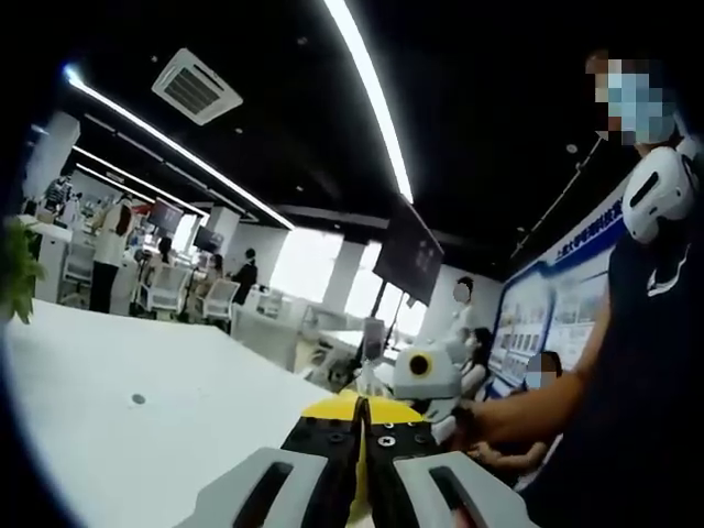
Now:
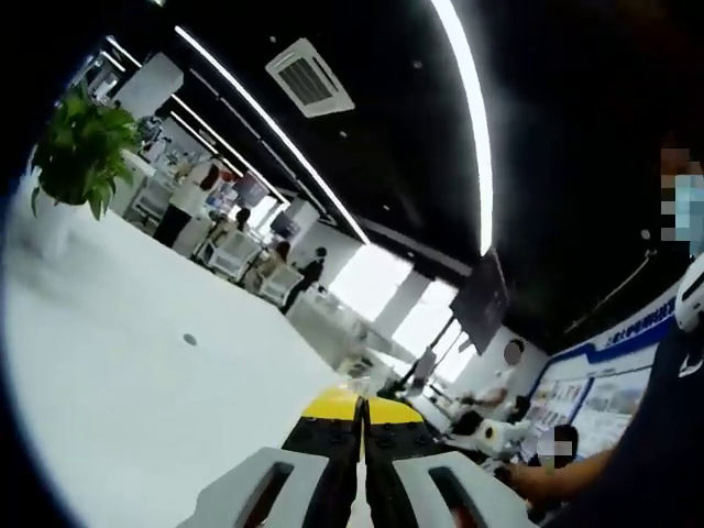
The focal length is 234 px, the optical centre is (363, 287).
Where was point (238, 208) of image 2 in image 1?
[158, 239]
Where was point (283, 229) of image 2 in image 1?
[207, 244]
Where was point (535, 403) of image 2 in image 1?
[503, 331]
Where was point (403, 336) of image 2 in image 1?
[354, 306]
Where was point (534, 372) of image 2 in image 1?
[492, 302]
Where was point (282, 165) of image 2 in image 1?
[191, 180]
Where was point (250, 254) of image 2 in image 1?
[183, 281]
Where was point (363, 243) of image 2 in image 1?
[289, 229]
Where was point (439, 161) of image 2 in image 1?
[339, 128]
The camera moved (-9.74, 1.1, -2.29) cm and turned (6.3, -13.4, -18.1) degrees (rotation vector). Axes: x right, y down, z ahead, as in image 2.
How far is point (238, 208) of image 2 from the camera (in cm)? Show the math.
Match in image 1: (158, 239)
Lens distortion: too large to triangulate
Depth by eye ≈ 284.1 cm
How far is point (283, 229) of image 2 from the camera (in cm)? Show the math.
Match in image 1: (207, 244)
Lens distortion: too large to triangulate
Depth by eye ≈ 355.5 cm
